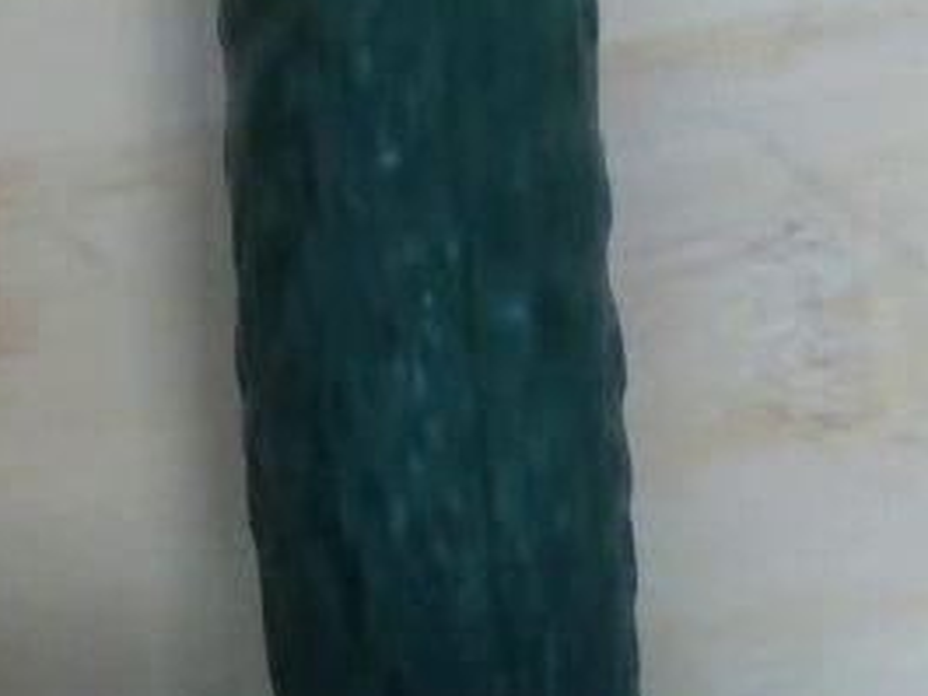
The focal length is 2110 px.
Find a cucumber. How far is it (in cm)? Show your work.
Location: (421, 197)
Edge pixels: (252, 514), (629, 490)
Apparent size = sqrt((629 - 252)**2 + (514 - 490)**2) = 378 px
Real size ~ 3.7 cm
Depth = focal length * real size / apparent size = 2110 * 3.7 / 378 = 20.7 cm
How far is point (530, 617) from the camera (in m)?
0.199
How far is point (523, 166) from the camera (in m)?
0.206
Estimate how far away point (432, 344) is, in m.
0.202
